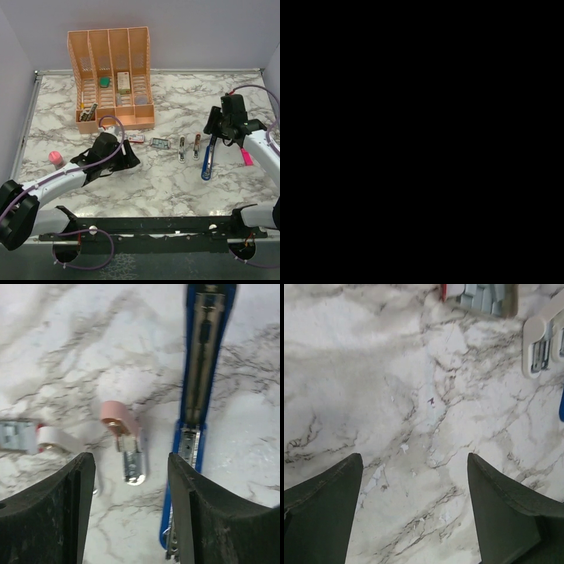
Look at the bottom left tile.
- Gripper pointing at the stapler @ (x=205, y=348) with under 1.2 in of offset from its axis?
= Nope.
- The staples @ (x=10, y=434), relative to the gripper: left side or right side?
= left
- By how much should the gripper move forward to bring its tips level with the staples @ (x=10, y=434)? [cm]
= 10.6
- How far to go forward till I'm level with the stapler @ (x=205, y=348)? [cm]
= 5.7
